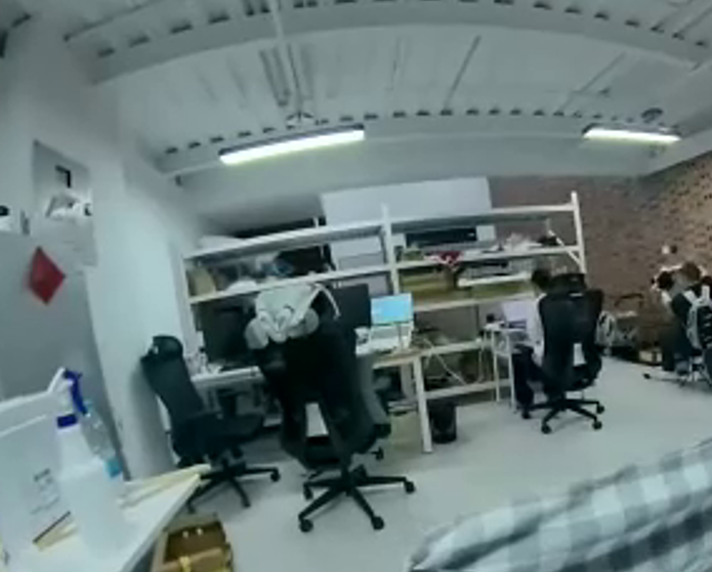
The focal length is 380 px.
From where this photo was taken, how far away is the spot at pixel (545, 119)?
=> 143.3 inches.
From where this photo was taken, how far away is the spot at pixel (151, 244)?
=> 118.3 inches.
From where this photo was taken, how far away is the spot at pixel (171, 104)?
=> 109.7 inches.
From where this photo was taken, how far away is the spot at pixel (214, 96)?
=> 111.5 inches.
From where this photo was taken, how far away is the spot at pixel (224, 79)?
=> 104.3 inches.
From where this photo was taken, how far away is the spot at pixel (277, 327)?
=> 58.4 inches.
